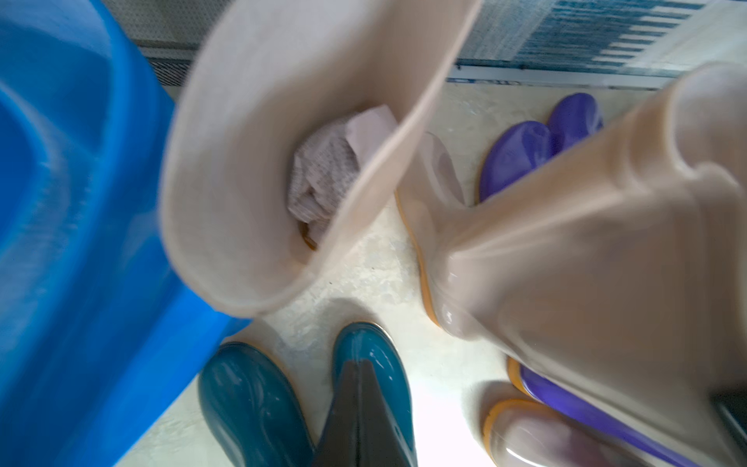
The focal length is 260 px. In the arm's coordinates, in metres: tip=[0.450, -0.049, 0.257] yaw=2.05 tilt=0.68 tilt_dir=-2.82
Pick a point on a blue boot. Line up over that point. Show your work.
Blue boot: at (253, 414)
Spot straight below the gripper: (337, 311)
Error right in the image ≈ -0.081 m
Error up in the image ≈ -0.085 m
Image right, in the arm's axes = (cos(yaw), sin(yaw)) = (cos(2.05), sin(2.05)) = (-0.461, 0.887)
Image up, in the arm's axes = (-sin(yaw), cos(yaw)) = (-0.887, -0.461)
Move = error right × image right + error up × image up = -0.081 × (-0.461, 0.887) + (-0.085) × (-0.887, -0.461) = (0.113, -0.033) m
Goal = tip + move = (0.450, -0.049) + (0.113, -0.033) = (0.563, -0.082) m
Length of the move = √(0.113² + (-0.033)²) = 0.118 m
Lined up before moving (within 0.02 m)? 0.118 ≥ 0.02, so no
